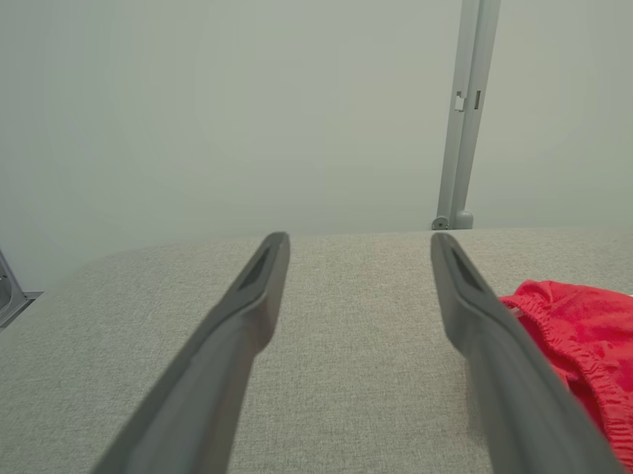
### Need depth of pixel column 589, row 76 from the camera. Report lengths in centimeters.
61.2 cm

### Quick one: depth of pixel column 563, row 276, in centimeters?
34.7 cm

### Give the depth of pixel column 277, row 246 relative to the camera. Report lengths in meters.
0.098 m

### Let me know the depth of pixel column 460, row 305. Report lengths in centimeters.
7.9 cm

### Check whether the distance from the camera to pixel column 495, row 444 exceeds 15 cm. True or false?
false

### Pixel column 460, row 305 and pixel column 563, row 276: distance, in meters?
0.350 m

